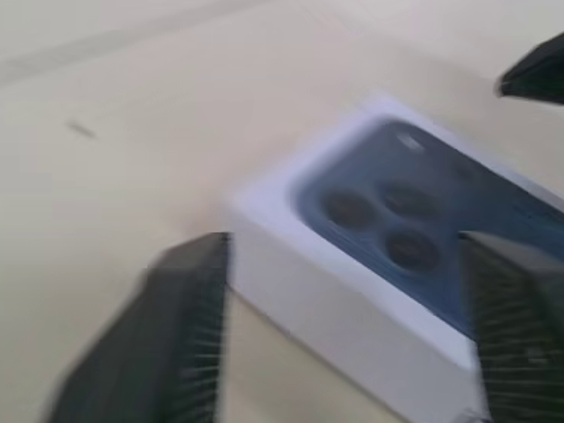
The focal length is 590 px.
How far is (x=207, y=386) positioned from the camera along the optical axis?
78 millimetres

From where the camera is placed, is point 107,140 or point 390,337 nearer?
point 390,337

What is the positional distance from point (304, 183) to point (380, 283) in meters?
0.036

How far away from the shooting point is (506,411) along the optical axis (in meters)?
0.081

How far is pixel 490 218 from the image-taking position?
0.178 meters

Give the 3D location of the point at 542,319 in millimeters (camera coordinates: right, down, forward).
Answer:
(33, 14, 73)

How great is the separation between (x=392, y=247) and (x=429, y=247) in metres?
0.011

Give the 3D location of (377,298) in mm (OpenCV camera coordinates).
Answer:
(23, 21, 140)

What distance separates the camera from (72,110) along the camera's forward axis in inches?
8.09

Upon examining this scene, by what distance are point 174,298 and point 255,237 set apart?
0.074m

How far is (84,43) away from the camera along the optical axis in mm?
239

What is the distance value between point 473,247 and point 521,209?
0.324 feet

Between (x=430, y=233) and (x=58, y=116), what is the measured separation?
13.0cm

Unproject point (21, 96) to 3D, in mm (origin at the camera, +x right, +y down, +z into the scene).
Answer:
(-91, -40, 203)

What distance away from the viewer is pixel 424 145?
0.649 ft

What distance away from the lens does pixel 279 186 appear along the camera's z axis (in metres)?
0.159

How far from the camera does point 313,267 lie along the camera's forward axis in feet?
0.476

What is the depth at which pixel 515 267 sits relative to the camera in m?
0.083

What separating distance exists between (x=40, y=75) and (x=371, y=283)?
14.9 cm
